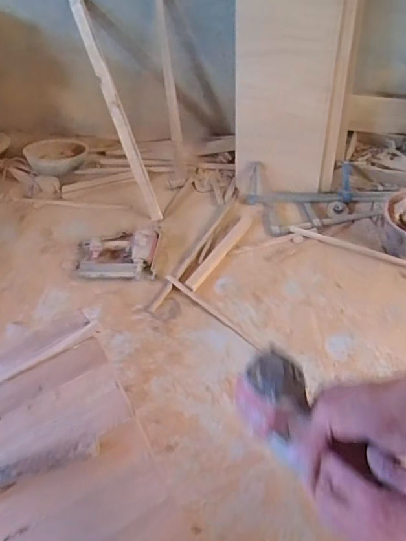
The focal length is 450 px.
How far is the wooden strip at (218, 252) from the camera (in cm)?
165.8
